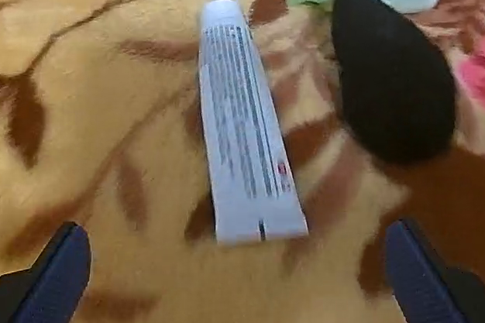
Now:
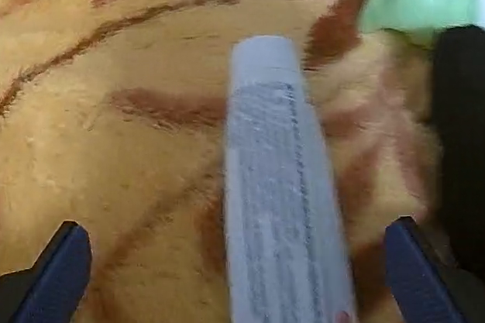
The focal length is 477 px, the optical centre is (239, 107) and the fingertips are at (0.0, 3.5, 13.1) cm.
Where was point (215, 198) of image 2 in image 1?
[194, 100]
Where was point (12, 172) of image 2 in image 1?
[55, 92]
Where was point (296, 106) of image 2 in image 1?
[243, 40]
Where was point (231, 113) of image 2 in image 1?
[202, 44]
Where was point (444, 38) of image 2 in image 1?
out of view
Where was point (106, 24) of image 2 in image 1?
[110, 1]
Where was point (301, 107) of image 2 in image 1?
[247, 41]
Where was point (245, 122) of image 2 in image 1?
[211, 49]
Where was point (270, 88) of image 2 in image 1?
[226, 28]
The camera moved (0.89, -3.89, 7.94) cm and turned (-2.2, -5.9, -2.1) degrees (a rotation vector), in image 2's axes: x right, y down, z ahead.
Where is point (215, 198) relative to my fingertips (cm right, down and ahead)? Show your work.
In image 1: (194, 100)
Lens distortion: small
Corrected for the turn = (194, 100) rotated by (2.2, 5.9, 2.1) degrees = (244, 81)
Disparity in y = 81 − 198 = -117 px
Pixels from centre = 81 − 107 = -26 px
Depth = (focal length × move down − pixels from centre × move ahead) / disparity = (477 × (-3.89) − (-26) × 7.94) / (-117) = (-1855.53 − (-206.44)) / (-117) = -1649.09 / (-117) = 14.1 cm
Right of the camera = (x − centre x) × depth / focal length = (215 − 239) × 14.1 / 477 = -0.7 cm
Down from the camera = (y − centre y) × depth / focal length = (198 − 107) × 14.1 / 477 = 2.7 cm
From the fingertips = (right, down, depth) − fingertips = (-0.7, 2.7, 14.1) − (0.0, 3.5, 13.1) = (-0.7, -0.8, 1.0) cm
Would the fingertips close on that exact spot? maybe
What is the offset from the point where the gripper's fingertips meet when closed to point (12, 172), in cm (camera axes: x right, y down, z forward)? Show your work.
In image 1: (55, 92)
Lens distortion: too large to triangulate
Depth ≈ 13.7 cm
Right of the camera ≈ -7.2 cm
Down from the camera ≈ 2.0 cm
From the fingertips = (right, down, depth) − fingertips = (-7.2, 2.0, 13.7) − (0.0, 3.5, 13.1) = (-7.2, -1.5, 0.6) cm
Would the fingertips close on that exact spot? no
